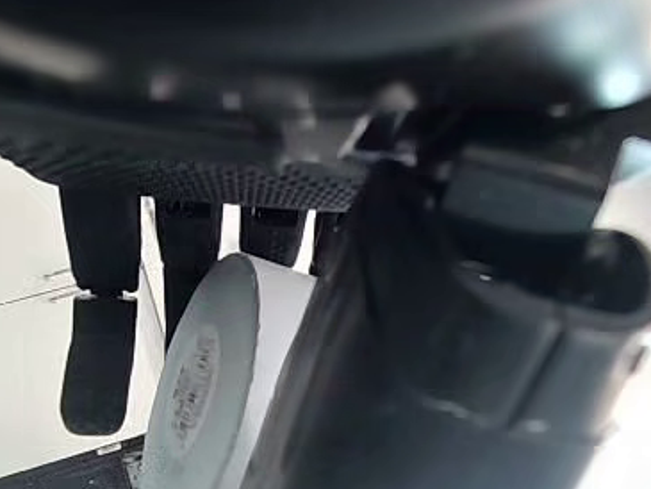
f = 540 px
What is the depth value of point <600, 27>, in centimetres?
5.4 cm.
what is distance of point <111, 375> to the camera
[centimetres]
13.9 cm.
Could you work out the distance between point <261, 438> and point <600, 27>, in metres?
0.060 m.
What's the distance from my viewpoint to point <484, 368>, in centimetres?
5.4 cm.
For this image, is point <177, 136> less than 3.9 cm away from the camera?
No.
